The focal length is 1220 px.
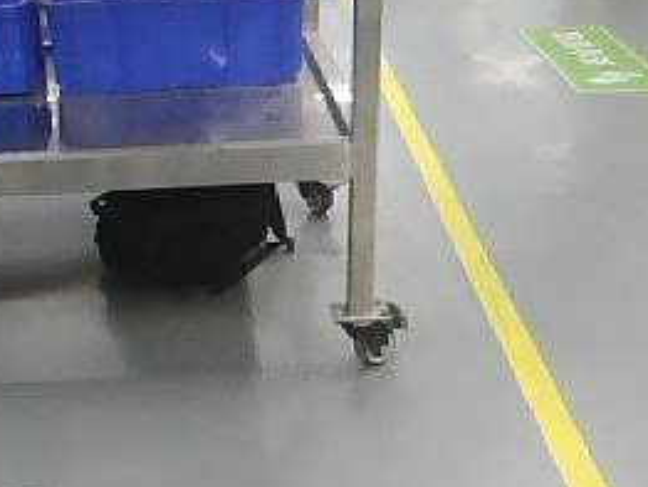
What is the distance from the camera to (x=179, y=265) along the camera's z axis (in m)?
2.290

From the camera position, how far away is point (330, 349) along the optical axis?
82.12 inches

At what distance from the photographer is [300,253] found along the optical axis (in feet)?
8.042

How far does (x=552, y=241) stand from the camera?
253.5 cm

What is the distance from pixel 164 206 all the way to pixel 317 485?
74.8 cm

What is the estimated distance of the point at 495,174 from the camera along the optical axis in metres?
2.885

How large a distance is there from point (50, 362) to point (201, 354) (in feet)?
0.841

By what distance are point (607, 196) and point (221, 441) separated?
1.272 metres

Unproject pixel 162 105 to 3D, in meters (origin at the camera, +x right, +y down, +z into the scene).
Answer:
(-0.276, -0.239, 2.107)

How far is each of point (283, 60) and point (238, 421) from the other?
69.3cm

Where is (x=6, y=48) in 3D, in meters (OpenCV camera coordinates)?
(-0.562, -0.351, 2.154)

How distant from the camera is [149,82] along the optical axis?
219.2 cm

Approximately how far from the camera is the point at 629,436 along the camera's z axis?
6.122 feet

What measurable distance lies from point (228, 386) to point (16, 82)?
69.4 centimetres

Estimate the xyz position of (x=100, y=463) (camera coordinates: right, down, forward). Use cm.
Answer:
(-32.1, 32.1, 174.4)

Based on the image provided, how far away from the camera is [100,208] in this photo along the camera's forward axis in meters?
2.355

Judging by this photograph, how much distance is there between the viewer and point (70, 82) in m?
2.176

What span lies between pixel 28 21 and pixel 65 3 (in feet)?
0.299
